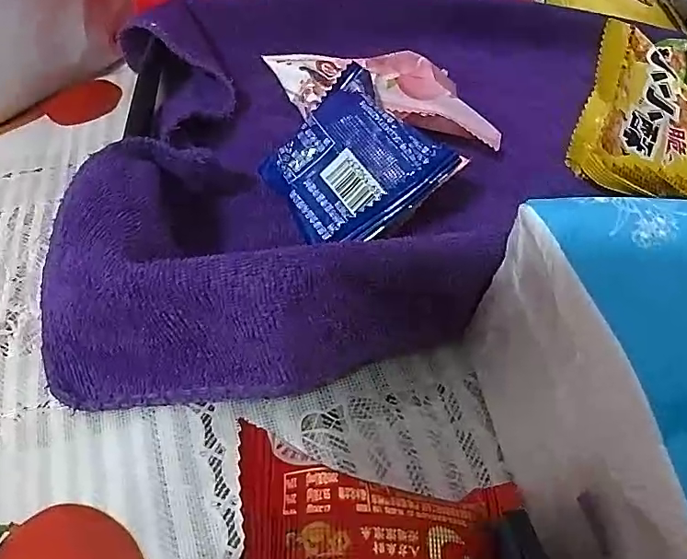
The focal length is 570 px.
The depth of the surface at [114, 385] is 13.6 cm.
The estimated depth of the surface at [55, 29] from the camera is 24.5 cm.
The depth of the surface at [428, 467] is 13.3 cm.
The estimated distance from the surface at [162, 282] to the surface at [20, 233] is 10.7 cm.
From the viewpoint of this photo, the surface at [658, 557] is 7.6 cm away.
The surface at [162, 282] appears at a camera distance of 12.4 cm.
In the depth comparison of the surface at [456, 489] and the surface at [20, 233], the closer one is the surface at [456, 489].
